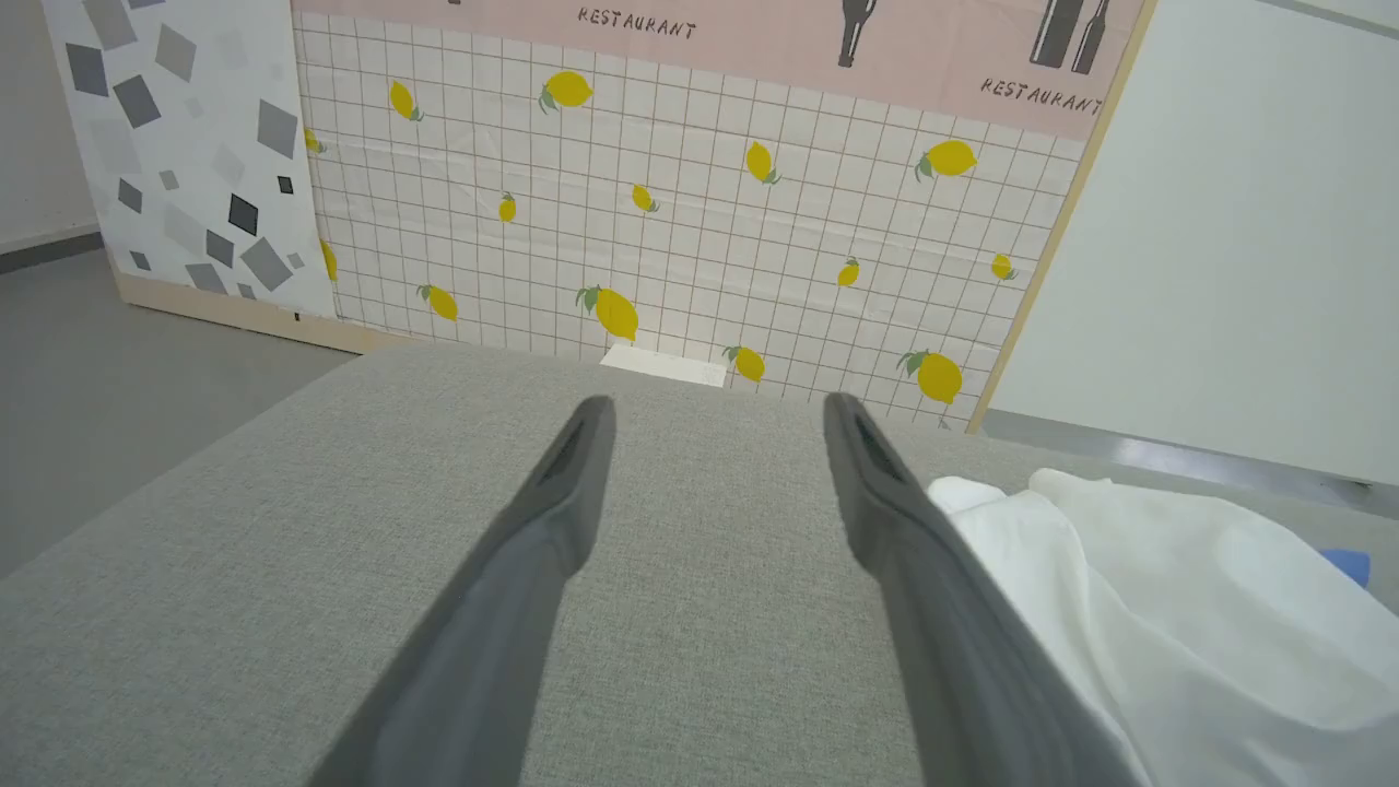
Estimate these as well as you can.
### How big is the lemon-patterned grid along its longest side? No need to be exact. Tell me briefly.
It measures roughly 126cm.

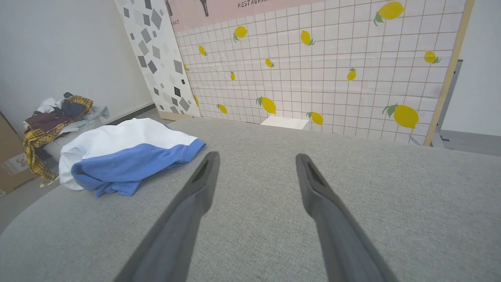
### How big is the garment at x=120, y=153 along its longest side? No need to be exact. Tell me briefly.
It measures roughly 27cm.

